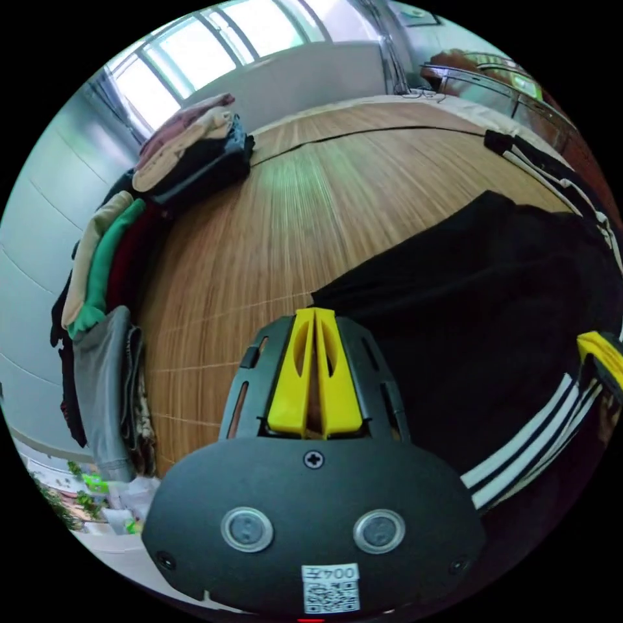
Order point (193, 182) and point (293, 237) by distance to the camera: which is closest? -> point (293, 237)
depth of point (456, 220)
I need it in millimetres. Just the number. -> 141
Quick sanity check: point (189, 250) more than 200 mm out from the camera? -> yes
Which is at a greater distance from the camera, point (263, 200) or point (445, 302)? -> point (263, 200)
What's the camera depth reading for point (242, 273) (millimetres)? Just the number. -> 219
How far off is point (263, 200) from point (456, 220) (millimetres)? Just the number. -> 299
